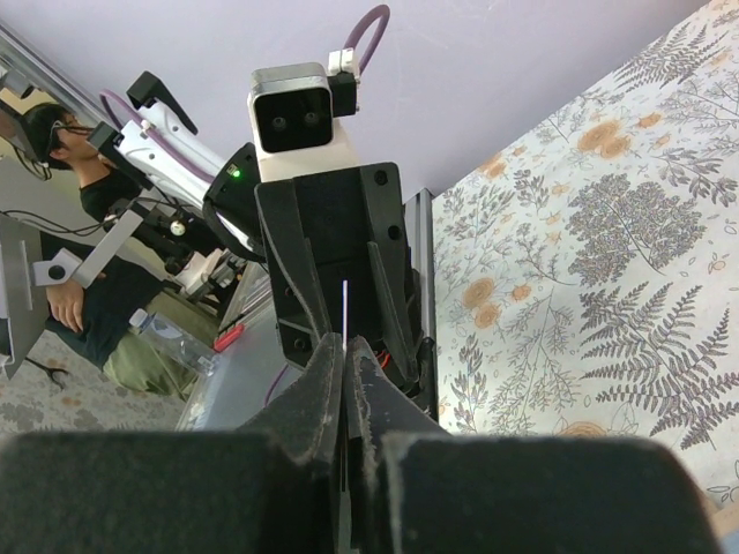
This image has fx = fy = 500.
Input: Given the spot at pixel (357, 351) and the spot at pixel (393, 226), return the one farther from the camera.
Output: spot at pixel (393, 226)
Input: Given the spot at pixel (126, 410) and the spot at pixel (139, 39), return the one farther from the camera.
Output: spot at pixel (126, 410)
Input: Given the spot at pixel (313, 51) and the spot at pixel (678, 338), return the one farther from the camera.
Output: spot at pixel (313, 51)
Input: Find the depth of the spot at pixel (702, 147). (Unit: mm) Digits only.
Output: 437
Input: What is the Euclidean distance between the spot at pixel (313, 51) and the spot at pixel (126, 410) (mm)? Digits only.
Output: 1920
